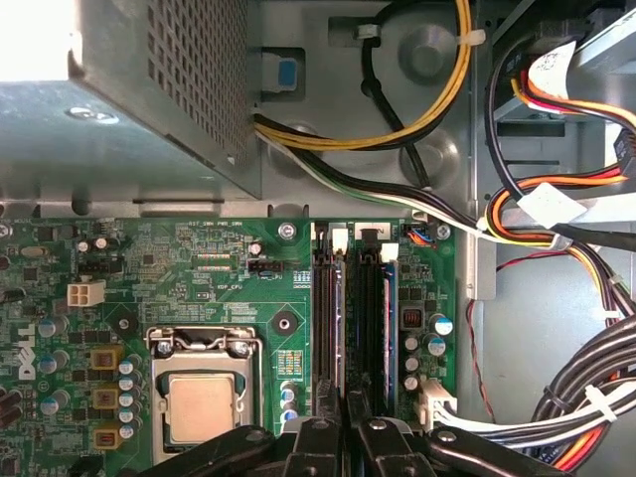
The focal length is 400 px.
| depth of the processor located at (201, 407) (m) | 0.18 |
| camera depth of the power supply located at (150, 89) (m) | 0.06 |
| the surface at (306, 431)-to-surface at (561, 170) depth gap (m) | 0.09 |
